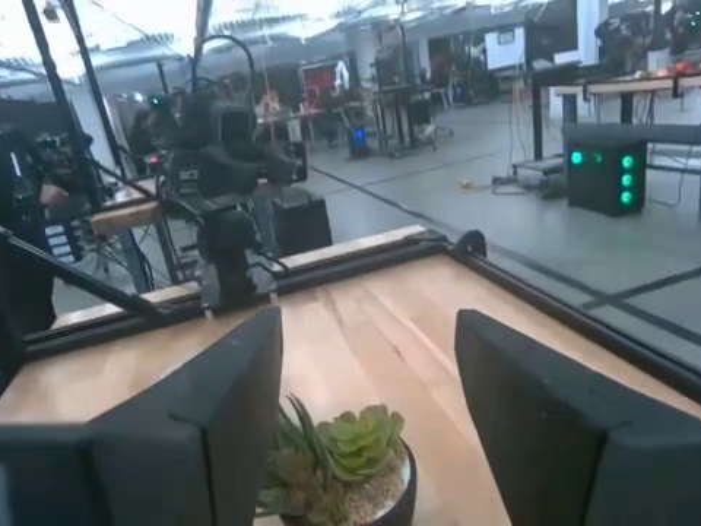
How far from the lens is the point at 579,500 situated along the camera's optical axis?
6.6cm

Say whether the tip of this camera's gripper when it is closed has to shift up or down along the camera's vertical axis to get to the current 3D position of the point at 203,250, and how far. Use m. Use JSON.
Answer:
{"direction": "up", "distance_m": 0.039}

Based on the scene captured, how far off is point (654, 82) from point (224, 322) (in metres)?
3.194

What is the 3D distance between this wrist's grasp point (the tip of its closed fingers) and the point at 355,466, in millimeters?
233

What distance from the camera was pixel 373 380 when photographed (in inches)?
20.71

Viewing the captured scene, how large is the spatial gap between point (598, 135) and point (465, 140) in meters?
1.977

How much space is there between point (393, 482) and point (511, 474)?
9.87 inches

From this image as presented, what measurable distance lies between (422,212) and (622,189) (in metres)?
1.580

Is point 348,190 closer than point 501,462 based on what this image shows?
No

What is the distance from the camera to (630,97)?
360.2 centimetres

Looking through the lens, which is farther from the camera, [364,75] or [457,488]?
[364,75]

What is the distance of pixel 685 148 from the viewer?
3474mm

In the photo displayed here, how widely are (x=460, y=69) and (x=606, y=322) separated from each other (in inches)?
203.64

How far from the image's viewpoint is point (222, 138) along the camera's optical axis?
1.984 feet

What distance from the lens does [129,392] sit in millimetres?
576

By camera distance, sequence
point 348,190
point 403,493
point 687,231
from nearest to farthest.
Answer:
point 403,493 < point 687,231 < point 348,190

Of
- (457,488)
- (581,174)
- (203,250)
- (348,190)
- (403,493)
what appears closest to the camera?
(403,493)

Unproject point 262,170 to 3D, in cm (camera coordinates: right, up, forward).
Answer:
(-11.2, 11.7, 58.9)

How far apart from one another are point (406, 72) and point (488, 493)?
5.386 metres

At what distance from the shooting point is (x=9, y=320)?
2.244ft

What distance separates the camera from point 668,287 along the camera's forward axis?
8.323 ft

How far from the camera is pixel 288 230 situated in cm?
273.4

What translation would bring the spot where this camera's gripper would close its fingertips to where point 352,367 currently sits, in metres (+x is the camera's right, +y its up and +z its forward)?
(-0.002, -0.105, 0.449)

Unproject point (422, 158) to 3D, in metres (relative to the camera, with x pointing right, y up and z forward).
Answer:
(0.828, 1.207, 5.504)

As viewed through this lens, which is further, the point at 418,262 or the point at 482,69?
the point at 482,69

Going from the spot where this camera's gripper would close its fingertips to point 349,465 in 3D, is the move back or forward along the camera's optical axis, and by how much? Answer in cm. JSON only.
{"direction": "forward", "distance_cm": 20.3}

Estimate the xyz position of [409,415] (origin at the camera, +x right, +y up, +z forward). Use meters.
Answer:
(0.057, -0.149, 0.462)
